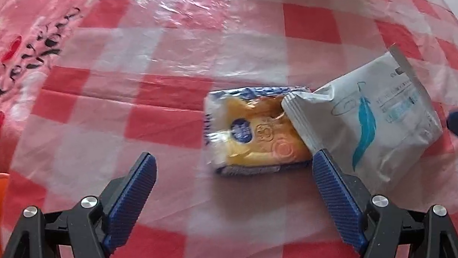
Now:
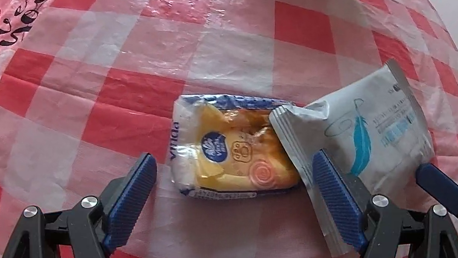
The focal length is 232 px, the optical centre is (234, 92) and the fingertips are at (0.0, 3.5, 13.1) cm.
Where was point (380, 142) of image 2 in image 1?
[384, 120]
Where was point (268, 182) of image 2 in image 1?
[289, 156]
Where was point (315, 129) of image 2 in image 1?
[323, 109]
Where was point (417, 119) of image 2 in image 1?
[421, 98]
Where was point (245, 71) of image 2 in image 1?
[263, 66]
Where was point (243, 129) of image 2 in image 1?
[264, 114]
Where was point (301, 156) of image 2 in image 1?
[311, 135]
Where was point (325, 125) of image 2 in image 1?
[331, 105]
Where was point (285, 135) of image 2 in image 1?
[296, 118]
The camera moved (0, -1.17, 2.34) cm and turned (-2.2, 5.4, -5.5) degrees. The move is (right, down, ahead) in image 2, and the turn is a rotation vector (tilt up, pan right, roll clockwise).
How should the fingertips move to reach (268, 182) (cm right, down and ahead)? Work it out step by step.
In image 1: (289, 156)
Lens distortion: too large to triangulate
Depth by eye ~ 11.3 cm
Right of the camera ~ 1.8 cm
Down from the camera ~ 4.7 cm
From the fingertips = (right, down, depth) - fingertips = (1.8, 4.7, 11.3) - (0.0, 3.5, 13.1) = (1.8, 1.2, -1.8) cm
Between the fingers? yes
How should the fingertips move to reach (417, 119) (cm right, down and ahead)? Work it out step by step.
In image 1: (421, 98)
Lens distortion: too large to triangulate
Depth by eye ~ 13.8 cm
Right of the camera ~ 14.3 cm
Down from the camera ~ 2.1 cm
From the fingertips = (right, down, depth) - fingertips = (14.3, 2.1, 13.8) - (0.0, 3.5, 13.1) = (14.3, -1.4, 0.7) cm
Between the fingers? no
